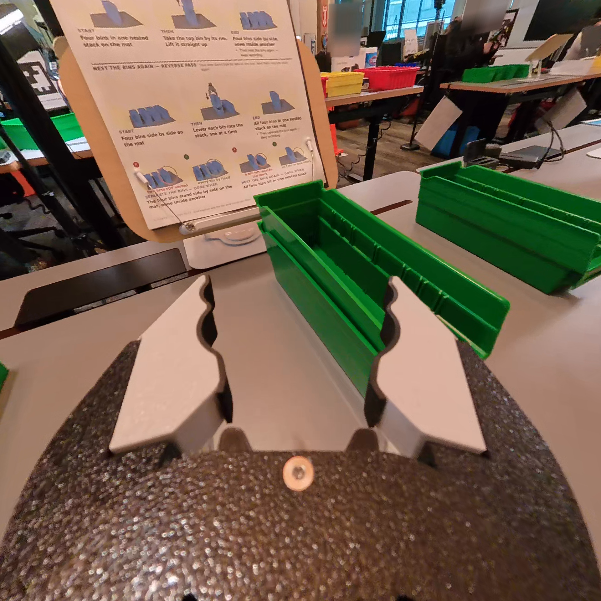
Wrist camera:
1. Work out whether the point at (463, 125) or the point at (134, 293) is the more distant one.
As for the point at (463, 125) and the point at (134, 293), the farther away is the point at (463, 125).
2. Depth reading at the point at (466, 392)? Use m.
Seen from the camera, the point at (466, 392) lies at a depth of 0.071 metres.
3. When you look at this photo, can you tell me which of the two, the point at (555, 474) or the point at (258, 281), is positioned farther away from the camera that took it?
Out of the point at (555, 474) and the point at (258, 281), the one further from the camera is the point at (258, 281).
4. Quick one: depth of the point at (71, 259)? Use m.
The point at (71, 259) lies at roughly 1.805 metres from the camera.
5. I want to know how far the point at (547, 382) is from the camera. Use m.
The camera sees the point at (547, 382) at a depth of 0.276 metres.
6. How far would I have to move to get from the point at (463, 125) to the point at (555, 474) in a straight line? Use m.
Going straight from the point at (463, 125) to the point at (555, 474) covers 3.688 metres.
